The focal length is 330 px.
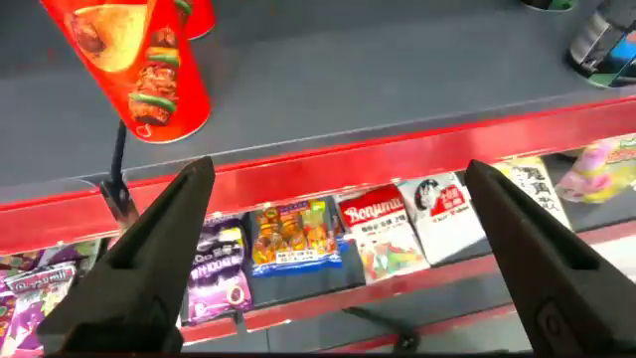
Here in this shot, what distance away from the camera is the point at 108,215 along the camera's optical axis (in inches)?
9.29

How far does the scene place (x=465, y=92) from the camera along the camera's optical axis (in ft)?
0.884

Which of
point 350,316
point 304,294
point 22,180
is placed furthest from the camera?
point 350,316

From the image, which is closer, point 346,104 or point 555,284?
point 555,284

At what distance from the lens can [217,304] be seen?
0.558 m

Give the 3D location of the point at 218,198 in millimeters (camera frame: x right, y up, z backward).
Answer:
(-73, -9, -241)

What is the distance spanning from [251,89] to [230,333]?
0.463 metres

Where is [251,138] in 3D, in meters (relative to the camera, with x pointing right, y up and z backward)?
(-0.049, 0.035, -0.243)

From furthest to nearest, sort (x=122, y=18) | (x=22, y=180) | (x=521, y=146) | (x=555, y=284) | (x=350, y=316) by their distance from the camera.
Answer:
(x=350, y=316) > (x=521, y=146) > (x=22, y=180) > (x=122, y=18) > (x=555, y=284)

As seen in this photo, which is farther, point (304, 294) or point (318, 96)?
point (304, 294)

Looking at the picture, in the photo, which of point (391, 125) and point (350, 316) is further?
point (350, 316)

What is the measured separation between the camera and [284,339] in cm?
89.8

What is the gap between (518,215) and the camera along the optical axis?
96mm

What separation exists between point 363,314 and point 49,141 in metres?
0.859

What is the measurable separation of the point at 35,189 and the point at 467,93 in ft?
1.077

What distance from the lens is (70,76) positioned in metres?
0.287

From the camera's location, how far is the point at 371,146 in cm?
24.6

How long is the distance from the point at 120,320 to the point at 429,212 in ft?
2.031

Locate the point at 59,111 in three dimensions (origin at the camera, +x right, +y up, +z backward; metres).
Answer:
(-0.209, 0.060, -0.262)

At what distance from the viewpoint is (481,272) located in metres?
0.644

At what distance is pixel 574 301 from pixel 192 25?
34.6 centimetres

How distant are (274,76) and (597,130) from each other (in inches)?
11.05

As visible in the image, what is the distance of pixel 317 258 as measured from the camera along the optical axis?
1.921 ft
